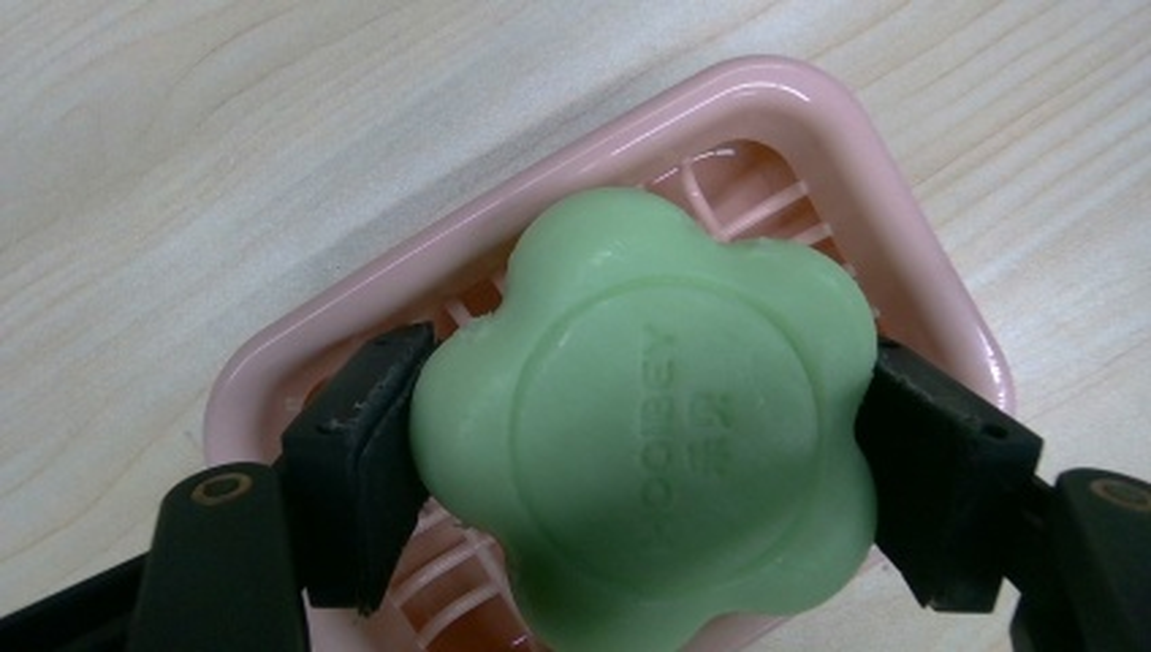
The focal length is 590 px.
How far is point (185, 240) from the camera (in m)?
0.122
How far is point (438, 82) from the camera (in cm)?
12.3
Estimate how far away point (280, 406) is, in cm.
9.9
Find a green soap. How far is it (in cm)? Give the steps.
Position in the image: (633, 408)
Endpoints: (413, 419), (851, 419)
Apparent span = 851 − 413 = 438 px
Real span ≈ 5.6 cm
Depth = focal length × real span / apparent span = 590 × 5.6 / 438 = 7.5 cm
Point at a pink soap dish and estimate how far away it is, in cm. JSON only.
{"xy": [818, 194], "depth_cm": 10.5}
